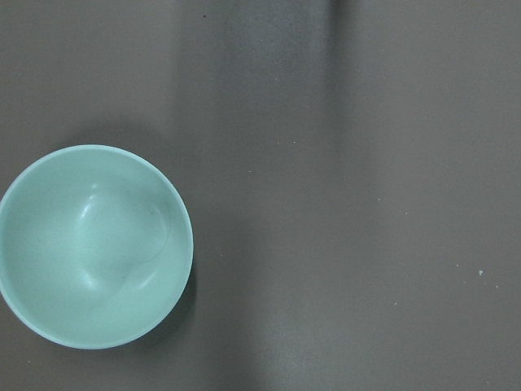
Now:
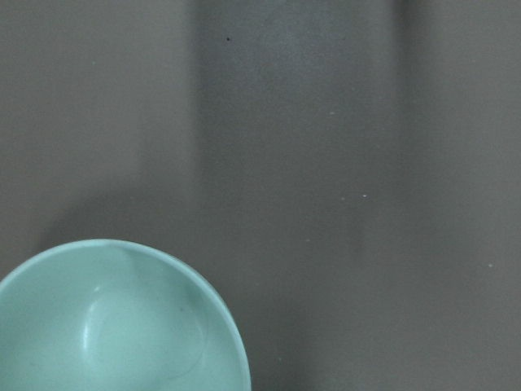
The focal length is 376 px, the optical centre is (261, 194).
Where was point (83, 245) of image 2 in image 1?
[85, 147]
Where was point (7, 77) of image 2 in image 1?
[33, 29]
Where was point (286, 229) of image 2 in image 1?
[235, 161]
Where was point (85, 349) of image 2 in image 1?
[78, 235]
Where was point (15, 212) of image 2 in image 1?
[31, 131]
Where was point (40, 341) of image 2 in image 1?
[46, 223]
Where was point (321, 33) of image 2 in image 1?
[274, 19]
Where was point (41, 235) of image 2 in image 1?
[50, 151]
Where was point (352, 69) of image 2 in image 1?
[294, 48]
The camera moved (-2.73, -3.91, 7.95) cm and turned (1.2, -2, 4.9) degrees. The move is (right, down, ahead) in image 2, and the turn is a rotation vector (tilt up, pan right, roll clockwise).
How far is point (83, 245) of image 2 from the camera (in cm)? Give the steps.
Same point in image 1: (85, 147)
Lens distortion: small
With the camera's turn undone = (85, 147) rotated by (-1.2, 2, -4.9) degrees = (98, 170)
Disparity in y = 170 - 245 = -75 px
Pixels from centre = 170 - 194 = -24 px
Depth = (focal length * move down - pixels from centre * move ahead) / disparity = (376 * (-3.91) - (-24) * 7.95) / (-75) = (-1470.16 - (-190.8)) / (-75) = -1279.36 / (-75) = 17.1 cm
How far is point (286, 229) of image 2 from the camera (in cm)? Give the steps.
Same point in image 1: (235, 161)
Lens distortion: small
With the camera's turn undone = (235, 161) rotated by (-1.2, 2, -4.9) degrees = (246, 171)
Disparity in y = 171 - 229 = -58 px
Pixels from centre = 171 - 194 = -23 px
Depth = (focal length * move down - pixels from centre * move ahead) / disparity = (376 * (-3.91) - (-23) * 7.95) / (-58) = (-1470.16 - (-182.85)) / (-58) = -1287.31 / (-58) = 22.2 cm
